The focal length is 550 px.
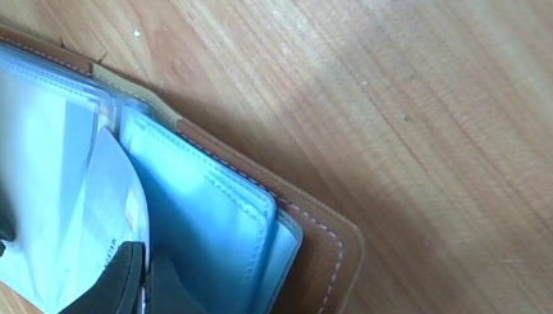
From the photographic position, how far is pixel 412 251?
128 millimetres

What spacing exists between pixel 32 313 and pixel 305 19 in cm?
17.4

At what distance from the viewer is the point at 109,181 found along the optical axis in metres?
0.155

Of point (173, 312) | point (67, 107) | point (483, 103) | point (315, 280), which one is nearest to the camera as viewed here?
point (173, 312)

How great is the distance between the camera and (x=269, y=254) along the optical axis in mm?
133

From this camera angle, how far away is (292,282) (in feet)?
0.449

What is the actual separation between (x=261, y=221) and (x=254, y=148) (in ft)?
0.068

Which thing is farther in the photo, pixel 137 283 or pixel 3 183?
pixel 3 183

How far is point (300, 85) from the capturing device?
0.431 ft

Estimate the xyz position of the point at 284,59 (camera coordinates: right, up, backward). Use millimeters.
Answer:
(1, 22, -132)

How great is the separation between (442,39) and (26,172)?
0.135 m

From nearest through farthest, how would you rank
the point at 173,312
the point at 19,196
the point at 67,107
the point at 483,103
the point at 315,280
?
1. the point at 173,312
2. the point at 483,103
3. the point at 315,280
4. the point at 67,107
5. the point at 19,196

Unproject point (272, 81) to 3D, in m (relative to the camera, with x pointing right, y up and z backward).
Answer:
(-0.002, 0.018, -0.135)

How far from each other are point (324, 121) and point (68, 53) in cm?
8.7

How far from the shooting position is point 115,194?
154 millimetres

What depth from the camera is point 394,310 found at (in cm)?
13.4

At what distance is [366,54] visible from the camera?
0.122 m

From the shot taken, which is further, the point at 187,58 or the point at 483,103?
the point at 187,58

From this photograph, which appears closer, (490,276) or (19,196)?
(490,276)

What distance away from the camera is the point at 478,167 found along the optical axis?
0.117 metres

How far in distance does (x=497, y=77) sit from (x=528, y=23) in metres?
0.010

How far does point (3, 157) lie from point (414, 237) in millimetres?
138

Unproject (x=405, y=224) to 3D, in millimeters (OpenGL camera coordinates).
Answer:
(27, -15, -127)
